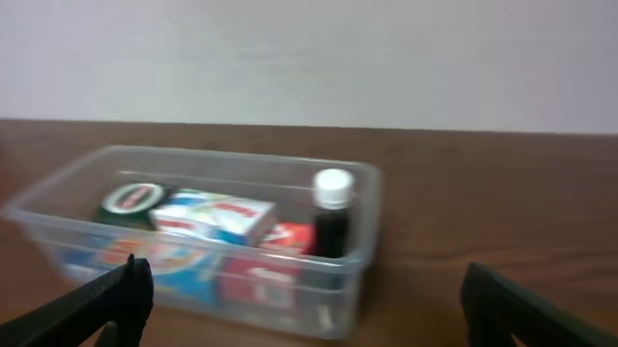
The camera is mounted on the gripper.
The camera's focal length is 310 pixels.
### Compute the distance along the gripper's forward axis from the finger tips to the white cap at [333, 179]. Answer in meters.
Around 0.148 meters forward.

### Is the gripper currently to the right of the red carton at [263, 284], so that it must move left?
Yep.

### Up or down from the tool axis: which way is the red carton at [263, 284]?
Move the gripper down.

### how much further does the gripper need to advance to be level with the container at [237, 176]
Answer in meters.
0.230 meters in the pointing direction.

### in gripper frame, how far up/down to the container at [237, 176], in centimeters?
You'd move 7.2 centimeters down.

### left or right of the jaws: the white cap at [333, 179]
The answer is right.

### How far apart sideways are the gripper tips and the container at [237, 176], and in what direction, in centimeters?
7.5 centimeters left, more or less.

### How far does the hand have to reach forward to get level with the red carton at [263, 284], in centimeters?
It's 10.4 centimeters.

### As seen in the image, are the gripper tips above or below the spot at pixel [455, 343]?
The gripper tips appear above the spot at pixel [455, 343] in the image.

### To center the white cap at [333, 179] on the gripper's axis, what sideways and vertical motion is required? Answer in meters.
You'd move 0.020 meters right and 0.036 meters down.

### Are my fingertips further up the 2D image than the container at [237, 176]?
Nope.

